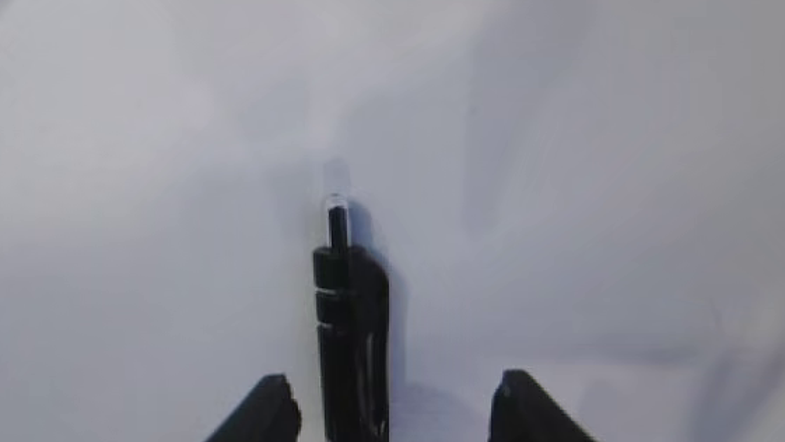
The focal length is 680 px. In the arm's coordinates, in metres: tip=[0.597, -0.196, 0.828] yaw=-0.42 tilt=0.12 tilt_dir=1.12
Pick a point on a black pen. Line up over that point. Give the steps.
Black pen: at (351, 281)
Spot straight below the gripper: (386, 323)
Error right in the picture ≈ -0.008 m
Error up in the picture ≈ 0.011 m
Picture right, in the arm's axes = (cos(yaw), sin(yaw)) = (cos(-0.42), sin(-0.42)) = (0.913, -0.408)
Picture up, in the arm's axes = (-sin(yaw), cos(yaw)) = (0.408, 0.913)
Move = error right · picture right + error up · picture up = -0.008 · (0.913, -0.408) + 0.011 · (0.408, 0.913) = (-0.003, 0.013) m
New position = tip + move = (0.597, -0.196) + (-0.003, 0.013) = (0.594, -0.183) m
Length of the move = √((-0.003)² + 0.013²) = 0.013 m
Lined up before moving (within 0.02 m)? 0.013 < 0.02, so yes
